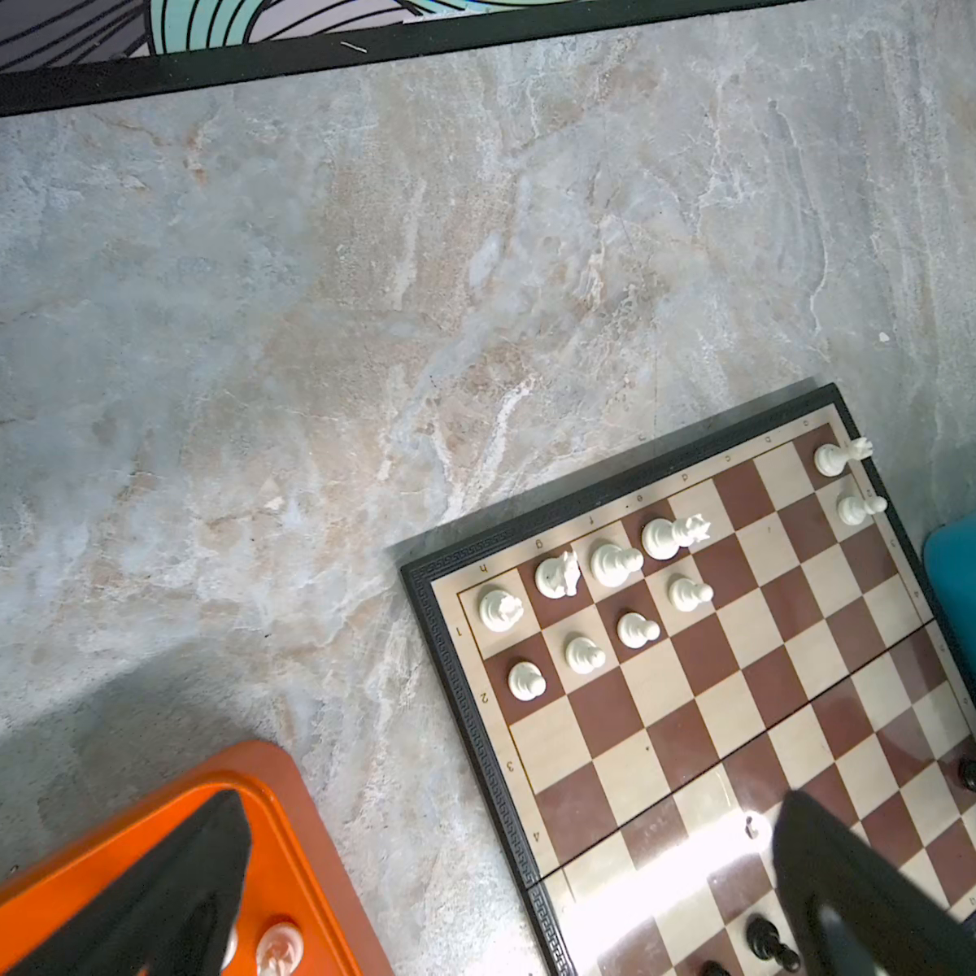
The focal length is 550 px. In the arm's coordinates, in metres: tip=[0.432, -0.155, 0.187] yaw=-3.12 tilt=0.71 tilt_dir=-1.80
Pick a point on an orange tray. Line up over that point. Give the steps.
Orange tray: pixel (317, 909)
Spot straight below the gripper: (425, 701)
Gap right in the picture ≈ -0.039 m
Gap up in the picture ≈ -0.056 m
Picture right, in the arm's axes = (cos(yaw), sin(yaw)) = (cos(-3.12), sin(-3.12)) = (-1.000, -0.022)
Picture up, in the arm's axes = (-sin(yaw), cos(yaw)) = (0.022, -1.000)
Move = gap right * picture right + gap up * picture up = -0.039 * (-1.000, -0.022) + (-0.056) * (0.022, -1.000) = (0.038, 0.057) m
Goal = tip + move = (0.432, -0.155) + (0.038, 0.057) = (0.470, -0.098) m
Distance to move = sqrt(0.038^2 + 0.057^2) = 0.069 m
Lined up before moving (within 0.02 m)? 0.069 >= 0.02, so no
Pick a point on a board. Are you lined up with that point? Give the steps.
Board: pixel (799, 686)
Spot straight below the gripper: (425, 701)
Gap right in the picture ≈ 0.199 m
Gap up in the picture ≈ 0.003 m
Picture right, in the arm's axes = (cos(yaw), sin(yaw)) = (cos(-3.12), sin(-3.12)) = (-1.000, -0.022)
Picture up, in the arm's axes = (-sin(yaw), cos(yaw)) = (0.022, -1.000)
Move = gap right * picture right + gap up * picture up = 0.199 * (-1.000, -0.022) + 0.003 * (0.022, -1.000) = (-0.199, -0.007) m
Goal = tip + move = (0.432, -0.155) + (-0.199, -0.007) = (0.233, -0.162) m
Distance to move = sqrt((-0.199)^2 + (-0.007)^2) = 0.199 m
Lined up (within 0.02 m)? 0.199 >= 0.02, so no
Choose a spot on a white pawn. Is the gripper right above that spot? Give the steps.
White pawn: pixel (832, 455)
Spot straight below the gripper: (425, 701)
Gap right in the picture ≈ 0.232 m
Gap up in the picture ≈ 0.123 m
Picture right, in the arm's axes = (cos(yaw), sin(yaw)) = (cos(-3.12), sin(-3.12)) = (-1.000, -0.022)
Picture up, in the arm's axes = (-sin(yaw), cos(yaw)) = (0.022, -1.000)
Move = gap right * picture right + gap up * picture up = 0.232 * (-1.000, -0.022) + 0.123 * (0.022, -1.000) = (-0.229, -0.128) m
Goal = tip + move = (0.432, -0.155) + (-0.229, -0.128) = (0.203, -0.283) m
Distance to move = sqrt((-0.229)^2 + (-0.128)^2) = 0.262 m
Lined up (within 0.02 m)? 0.262 >= 0.02, so no
